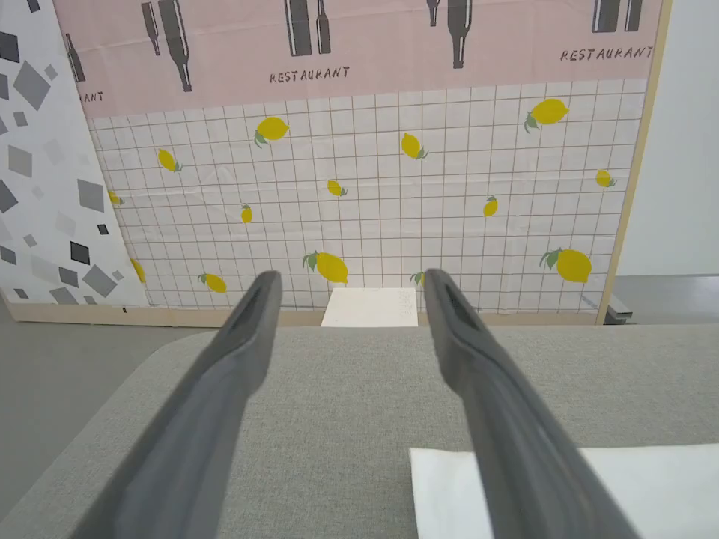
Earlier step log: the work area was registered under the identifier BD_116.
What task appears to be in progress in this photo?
The photo does not make the task clear, as the gripper is holding nothing and is simply positioned over a grey surface with a white, flat item on it.

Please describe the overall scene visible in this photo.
Two blurred grey gripper fingers extend over a grey, textured surface, with a white, flat item at the lower right and a small white item near the back edge. Behind the surface stands a panel with a pink band showing bottle shapes and the word "RESTAURANT" above a white grid printed with yellow lemons. Part of a white covering with grey and black squares is visible on the left.

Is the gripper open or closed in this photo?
The gripper is open.

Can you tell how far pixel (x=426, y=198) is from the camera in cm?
87.9

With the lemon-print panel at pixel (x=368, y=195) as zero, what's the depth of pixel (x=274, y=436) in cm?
-56.9

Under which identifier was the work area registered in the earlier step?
The work area was registered under the identifier BD_116.

